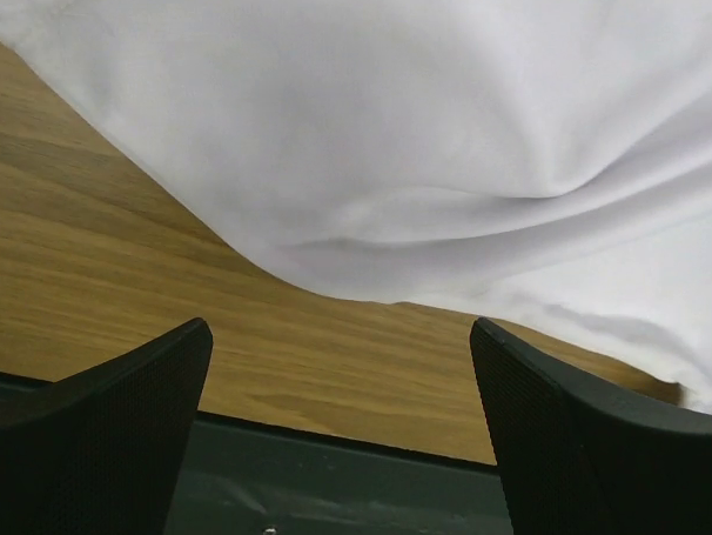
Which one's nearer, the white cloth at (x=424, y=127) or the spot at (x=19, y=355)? the white cloth at (x=424, y=127)
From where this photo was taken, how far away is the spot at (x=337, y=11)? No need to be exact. 15 centimeters
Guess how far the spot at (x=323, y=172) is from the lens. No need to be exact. 18 centimeters
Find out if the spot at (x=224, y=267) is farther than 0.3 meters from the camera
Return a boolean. false
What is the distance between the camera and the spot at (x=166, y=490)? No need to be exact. 12 centimeters
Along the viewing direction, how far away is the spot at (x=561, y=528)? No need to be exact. 8 centimeters
